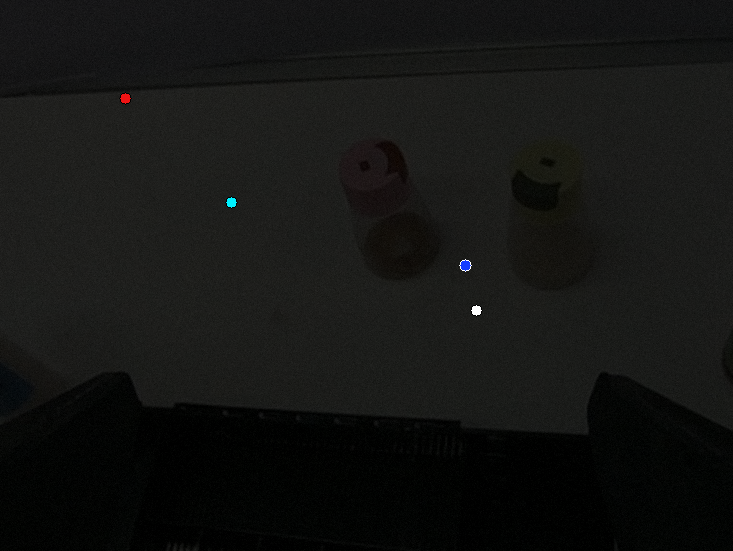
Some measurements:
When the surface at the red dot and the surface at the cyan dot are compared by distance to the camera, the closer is the surface at the cyan dot.
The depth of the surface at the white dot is 56.9 centimeters.
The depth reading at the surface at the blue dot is 59.2 centimeters.
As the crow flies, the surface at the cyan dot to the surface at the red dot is 21.0 centimeters.
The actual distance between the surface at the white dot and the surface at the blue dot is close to 4.1 centimeters.
